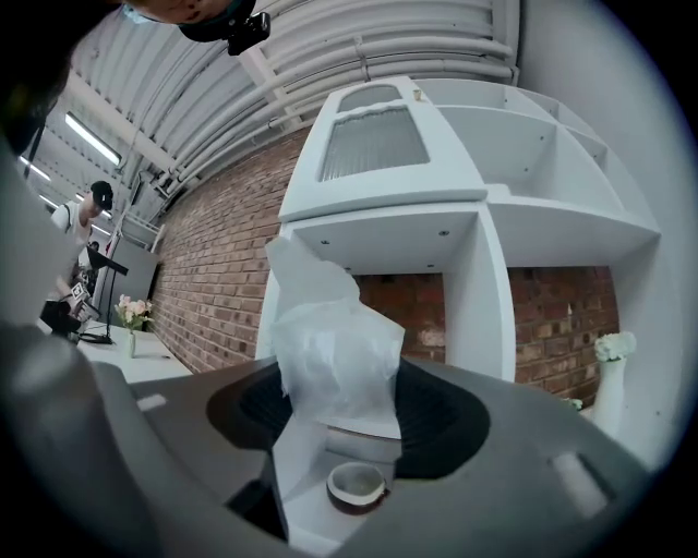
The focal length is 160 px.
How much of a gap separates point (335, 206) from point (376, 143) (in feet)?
0.506

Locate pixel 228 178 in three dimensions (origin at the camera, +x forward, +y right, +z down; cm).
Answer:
(113.7, -106.4, -87.2)

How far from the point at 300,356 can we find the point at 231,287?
0.796m

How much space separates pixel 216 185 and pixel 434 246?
186.3cm

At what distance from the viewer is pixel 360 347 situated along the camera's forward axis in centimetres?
7.3

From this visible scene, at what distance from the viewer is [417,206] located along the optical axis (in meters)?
0.184

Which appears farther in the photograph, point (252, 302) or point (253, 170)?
point (253, 170)

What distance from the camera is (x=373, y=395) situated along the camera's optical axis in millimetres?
73

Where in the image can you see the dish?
(354, 486)

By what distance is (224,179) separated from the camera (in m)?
1.175

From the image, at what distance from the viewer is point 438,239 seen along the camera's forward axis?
22.5 centimetres

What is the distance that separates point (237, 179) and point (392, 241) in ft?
4.717

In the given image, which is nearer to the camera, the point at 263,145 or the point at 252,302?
the point at 252,302

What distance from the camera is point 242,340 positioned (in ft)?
1.856

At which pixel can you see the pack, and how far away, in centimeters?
(332, 342), 7.2 centimeters

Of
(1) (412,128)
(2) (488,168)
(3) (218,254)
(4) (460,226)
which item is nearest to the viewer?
(4) (460,226)

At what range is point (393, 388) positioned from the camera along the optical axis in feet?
0.247

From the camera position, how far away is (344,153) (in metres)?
0.253

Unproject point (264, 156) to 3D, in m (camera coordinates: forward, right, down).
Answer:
(1.031, -0.655, -0.936)
